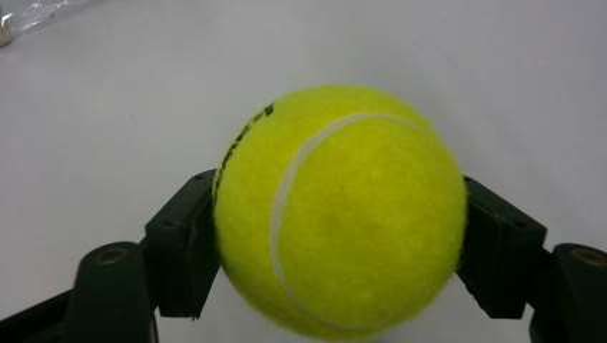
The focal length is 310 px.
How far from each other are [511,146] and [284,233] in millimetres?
151

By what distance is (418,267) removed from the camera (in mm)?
62

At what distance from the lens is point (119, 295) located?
2.11 inches

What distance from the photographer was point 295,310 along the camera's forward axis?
6.5 centimetres

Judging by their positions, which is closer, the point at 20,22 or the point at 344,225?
the point at 344,225

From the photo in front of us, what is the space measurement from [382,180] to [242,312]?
116 mm

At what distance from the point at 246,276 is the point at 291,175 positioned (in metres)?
0.03

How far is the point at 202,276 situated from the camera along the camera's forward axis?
0.245 feet

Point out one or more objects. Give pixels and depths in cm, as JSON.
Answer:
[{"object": "tennis ball", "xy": [341, 215], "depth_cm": 6.0}]

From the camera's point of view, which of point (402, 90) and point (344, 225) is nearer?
point (344, 225)

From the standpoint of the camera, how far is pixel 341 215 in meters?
0.06

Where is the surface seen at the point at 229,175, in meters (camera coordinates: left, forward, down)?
(0.017, 0.071, 0.001)

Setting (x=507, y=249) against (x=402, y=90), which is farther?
(x=402, y=90)

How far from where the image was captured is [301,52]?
171 mm

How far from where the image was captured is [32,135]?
0.540ft

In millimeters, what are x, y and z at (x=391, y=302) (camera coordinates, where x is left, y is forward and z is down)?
(-18, 63, 27)

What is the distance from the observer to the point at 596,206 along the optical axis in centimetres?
15.4

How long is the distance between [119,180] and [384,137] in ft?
0.48
